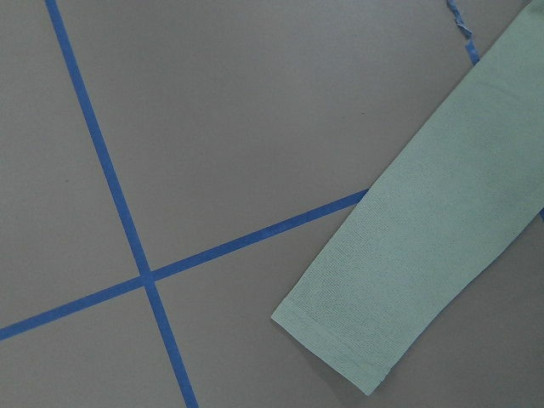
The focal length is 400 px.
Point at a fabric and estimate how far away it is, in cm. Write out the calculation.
Location: (461, 190)
Edges: (400, 153), (507, 244)
Apparent size = √((507 - 400)² + (244 - 153)²) = 140 px
Real size ≈ 14.3 cm
Distance from the camera = focal length × real size / apparent size = 400 × 14.3 / 140 = 40.9 cm
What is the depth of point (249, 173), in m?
0.388
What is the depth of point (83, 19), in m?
0.391
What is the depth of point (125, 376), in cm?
35.5
